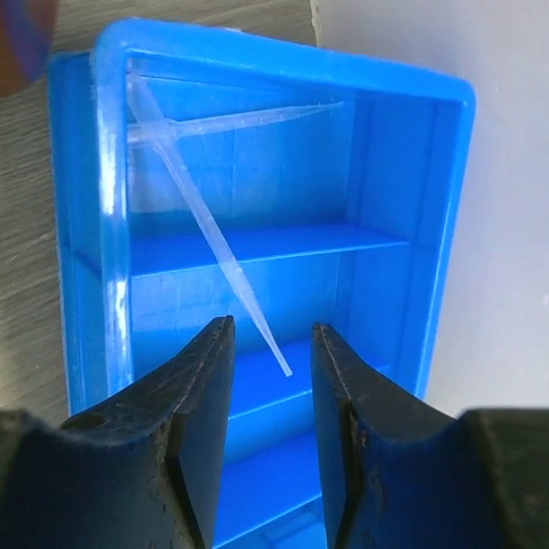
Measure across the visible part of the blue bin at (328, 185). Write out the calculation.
Real size ≈ 21.0 cm
Edge pixels: (59, 259), (436, 325)
Size in pixels = √((436 - 59)² + (325 - 259)²) = 383 px
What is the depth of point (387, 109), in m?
0.296
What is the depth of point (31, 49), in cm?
13.4
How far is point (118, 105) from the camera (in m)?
0.157
